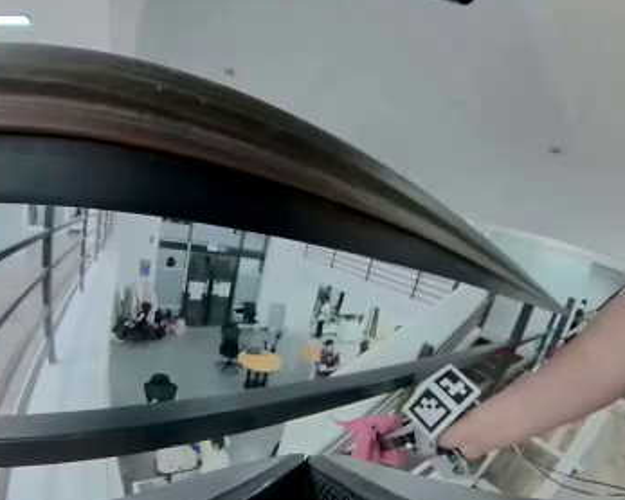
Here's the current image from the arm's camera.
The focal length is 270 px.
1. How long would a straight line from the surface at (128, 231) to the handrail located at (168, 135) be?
Straight line: 799.1 centimetres.
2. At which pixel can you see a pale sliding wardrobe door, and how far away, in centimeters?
The camera can't see the pale sliding wardrobe door from here.
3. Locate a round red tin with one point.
I'd need a view that shows the round red tin, and this one doesn't.
